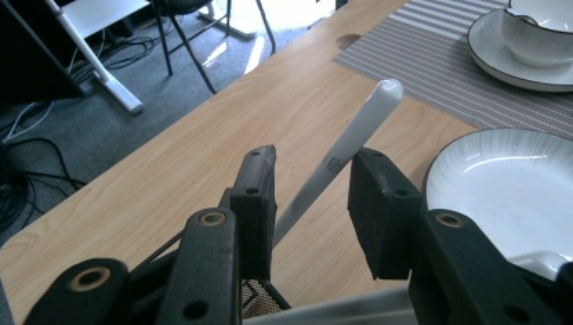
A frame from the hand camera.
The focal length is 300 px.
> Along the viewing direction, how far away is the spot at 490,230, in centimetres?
27.2cm, roughly.
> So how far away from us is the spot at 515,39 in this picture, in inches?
Around 14.3in.
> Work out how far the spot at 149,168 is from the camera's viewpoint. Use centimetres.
The spot at 149,168 sits about 38.8cm away.
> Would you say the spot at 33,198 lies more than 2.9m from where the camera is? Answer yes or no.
No
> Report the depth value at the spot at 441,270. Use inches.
Estimated at 2.4in.
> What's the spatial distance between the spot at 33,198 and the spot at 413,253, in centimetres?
Around 156.7cm.
